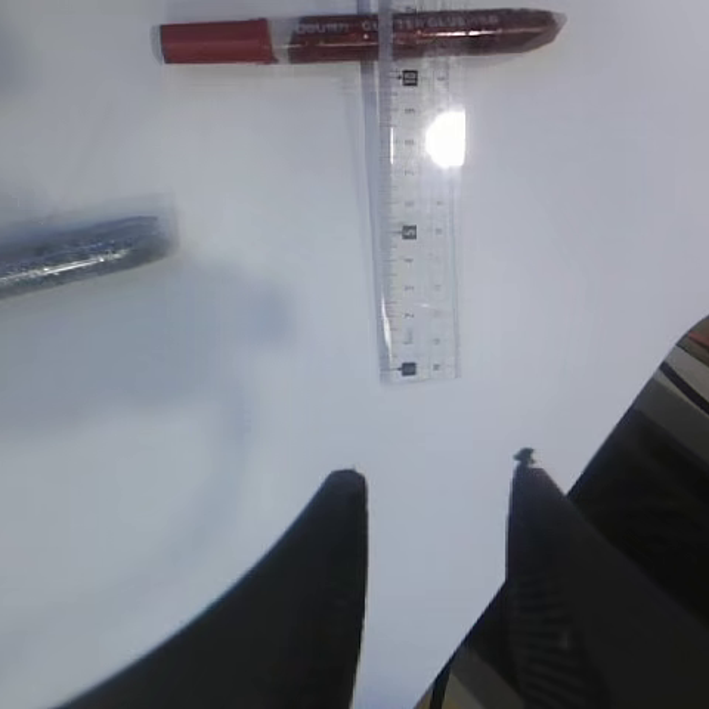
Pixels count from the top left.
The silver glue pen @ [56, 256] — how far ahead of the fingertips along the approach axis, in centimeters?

11.3 cm

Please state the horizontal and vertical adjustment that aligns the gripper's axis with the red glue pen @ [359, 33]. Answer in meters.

left by 0.024 m, up by 0.078 m

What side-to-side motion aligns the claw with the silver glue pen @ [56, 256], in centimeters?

left by 11.5 cm

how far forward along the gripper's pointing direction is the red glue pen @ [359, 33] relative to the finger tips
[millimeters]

146 mm

